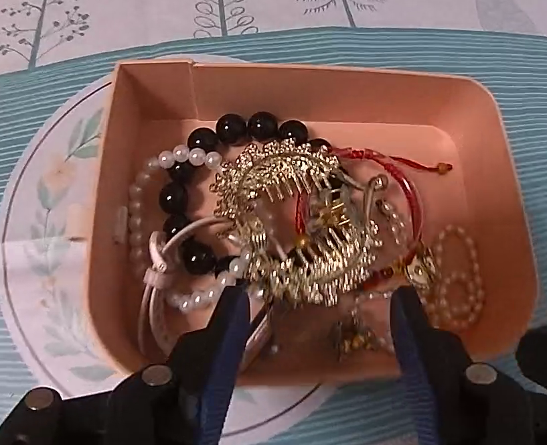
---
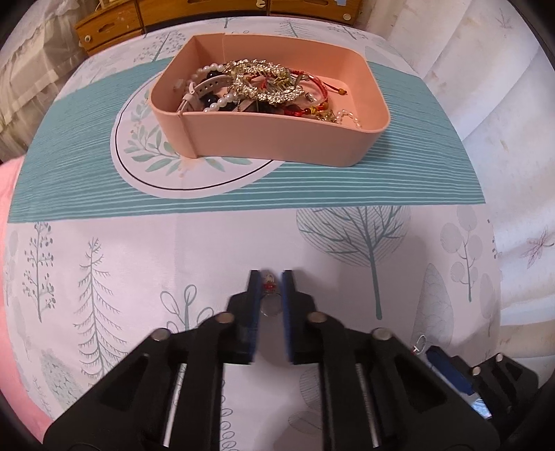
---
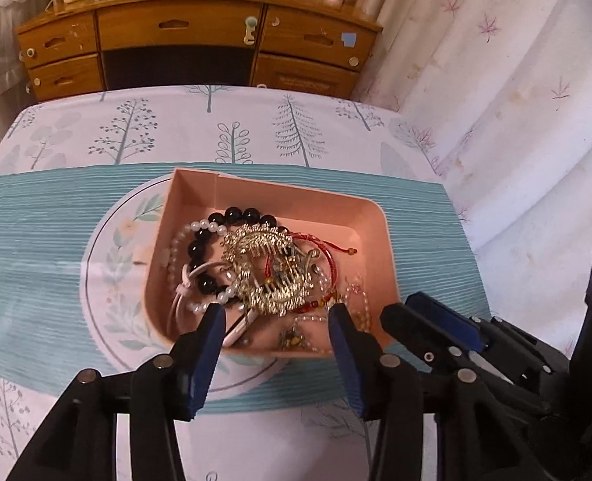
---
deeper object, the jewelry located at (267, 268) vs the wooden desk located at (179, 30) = the wooden desk
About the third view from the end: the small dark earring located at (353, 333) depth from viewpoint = 17.5 centimeters
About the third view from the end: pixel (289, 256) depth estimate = 16.1 centimeters
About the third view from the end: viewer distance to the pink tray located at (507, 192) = 16.4 centimeters
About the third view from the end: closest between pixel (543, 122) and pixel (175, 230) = pixel (175, 230)
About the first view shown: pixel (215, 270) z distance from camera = 17.2 centimeters
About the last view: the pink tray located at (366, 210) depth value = 23.6 centimeters
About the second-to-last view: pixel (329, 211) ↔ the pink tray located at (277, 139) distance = 6.1 centimeters
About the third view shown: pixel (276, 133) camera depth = 30.6 centimeters
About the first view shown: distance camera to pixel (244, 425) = 16.8 centimeters
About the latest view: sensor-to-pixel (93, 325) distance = 15.8 centimeters
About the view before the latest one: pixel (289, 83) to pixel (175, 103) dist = 10.0 centimeters
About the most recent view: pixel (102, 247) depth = 18.8 centimeters
